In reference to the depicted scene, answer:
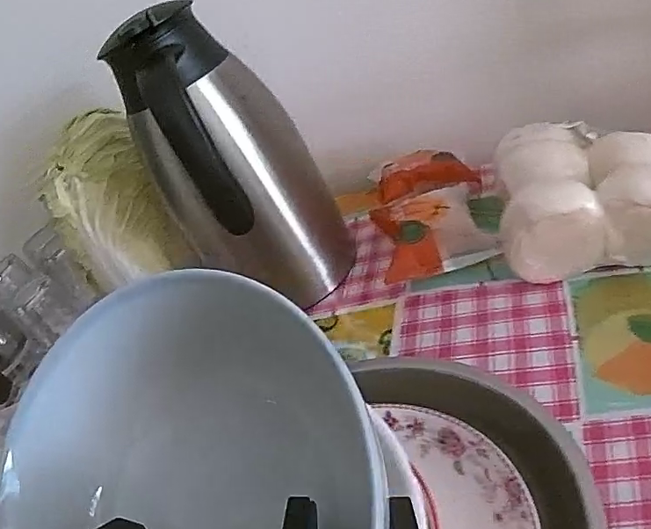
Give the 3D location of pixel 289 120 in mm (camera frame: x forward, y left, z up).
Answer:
(426, 29, 117)

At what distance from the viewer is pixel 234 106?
1.246 feet

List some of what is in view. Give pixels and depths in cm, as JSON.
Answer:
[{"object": "grey plate", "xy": [568, 525], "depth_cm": 19.0}, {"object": "orange packet", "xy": [416, 183], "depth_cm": 47.1}, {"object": "floral plate", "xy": [481, 509], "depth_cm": 23.1}]

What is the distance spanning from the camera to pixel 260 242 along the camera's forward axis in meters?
0.426

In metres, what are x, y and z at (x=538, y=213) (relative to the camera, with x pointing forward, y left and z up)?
(0.333, -0.138, 0.037)

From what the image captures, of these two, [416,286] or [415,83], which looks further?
[415,83]

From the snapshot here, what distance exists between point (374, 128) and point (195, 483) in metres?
0.478

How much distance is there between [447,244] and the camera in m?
0.401

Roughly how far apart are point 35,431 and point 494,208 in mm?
398

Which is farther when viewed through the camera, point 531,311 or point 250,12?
point 250,12

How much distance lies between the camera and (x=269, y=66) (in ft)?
1.741

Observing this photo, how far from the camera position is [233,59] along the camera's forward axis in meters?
0.387

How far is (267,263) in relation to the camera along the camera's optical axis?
1.436 ft

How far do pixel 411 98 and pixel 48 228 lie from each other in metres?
0.487

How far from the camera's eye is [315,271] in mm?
452

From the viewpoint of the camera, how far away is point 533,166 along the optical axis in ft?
1.209

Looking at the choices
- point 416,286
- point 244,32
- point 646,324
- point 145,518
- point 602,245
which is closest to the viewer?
point 145,518

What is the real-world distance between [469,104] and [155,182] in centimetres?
31.2
